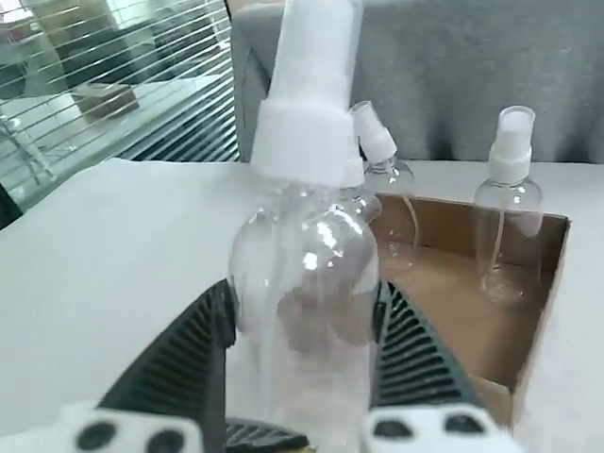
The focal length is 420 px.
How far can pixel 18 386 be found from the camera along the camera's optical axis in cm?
37.4

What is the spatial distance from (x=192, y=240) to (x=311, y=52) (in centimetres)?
41.7

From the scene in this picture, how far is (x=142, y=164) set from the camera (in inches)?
29.03

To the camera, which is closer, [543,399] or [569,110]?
[543,399]

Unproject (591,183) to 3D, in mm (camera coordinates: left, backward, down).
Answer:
(-264, -403, -41)

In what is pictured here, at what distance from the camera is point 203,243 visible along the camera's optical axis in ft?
1.604

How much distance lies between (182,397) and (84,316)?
40.4 cm

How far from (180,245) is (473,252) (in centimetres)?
32.0

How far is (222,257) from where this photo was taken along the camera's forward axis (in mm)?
458

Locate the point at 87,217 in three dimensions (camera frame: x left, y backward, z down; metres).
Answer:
(0.325, -0.620, -0.013)

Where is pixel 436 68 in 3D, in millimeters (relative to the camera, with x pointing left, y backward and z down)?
(-129, -439, -163)

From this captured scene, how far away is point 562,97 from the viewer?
1.336 ft

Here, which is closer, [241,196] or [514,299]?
[514,299]

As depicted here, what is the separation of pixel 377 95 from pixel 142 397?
46.0 cm

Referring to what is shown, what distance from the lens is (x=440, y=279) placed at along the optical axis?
0.348 meters

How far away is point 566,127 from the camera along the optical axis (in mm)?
426

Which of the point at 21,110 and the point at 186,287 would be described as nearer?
the point at 186,287

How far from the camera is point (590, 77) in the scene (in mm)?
386

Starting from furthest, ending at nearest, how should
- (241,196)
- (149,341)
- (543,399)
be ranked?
(241,196), (149,341), (543,399)

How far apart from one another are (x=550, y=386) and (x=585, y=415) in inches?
0.93

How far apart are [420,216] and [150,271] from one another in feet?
0.973

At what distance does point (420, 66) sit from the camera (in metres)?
0.444

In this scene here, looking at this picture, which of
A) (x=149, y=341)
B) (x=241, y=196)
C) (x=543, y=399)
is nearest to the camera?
(x=543, y=399)
